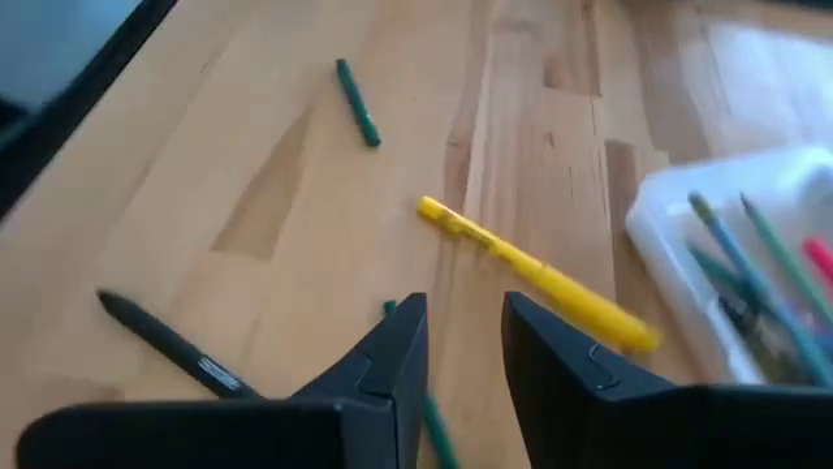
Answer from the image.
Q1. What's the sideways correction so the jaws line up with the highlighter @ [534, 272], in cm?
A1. That's 4.5 cm right.

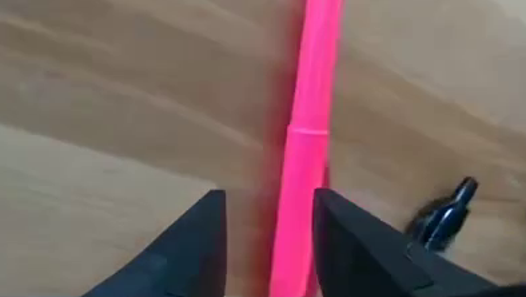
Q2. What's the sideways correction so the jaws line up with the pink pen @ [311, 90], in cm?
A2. That's 1.4 cm right.

